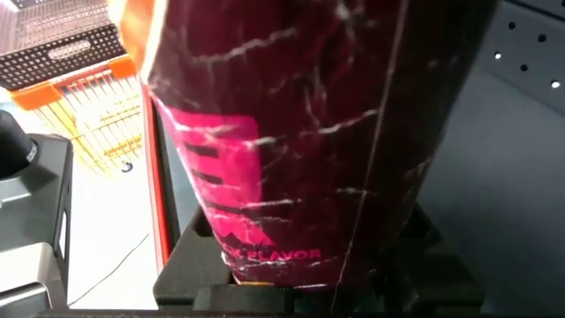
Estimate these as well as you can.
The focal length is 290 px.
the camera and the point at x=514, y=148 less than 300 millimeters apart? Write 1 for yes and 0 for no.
1
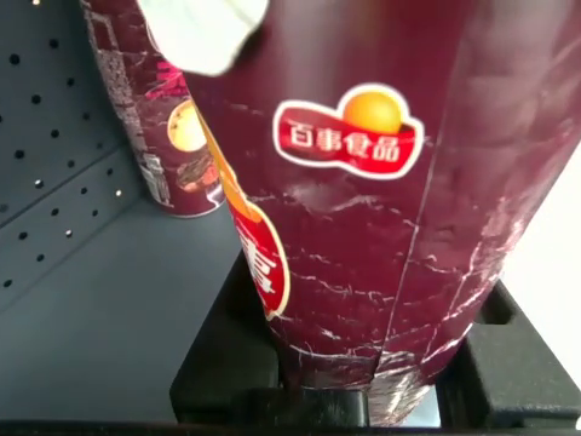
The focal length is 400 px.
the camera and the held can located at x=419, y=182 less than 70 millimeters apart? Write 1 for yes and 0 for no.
1
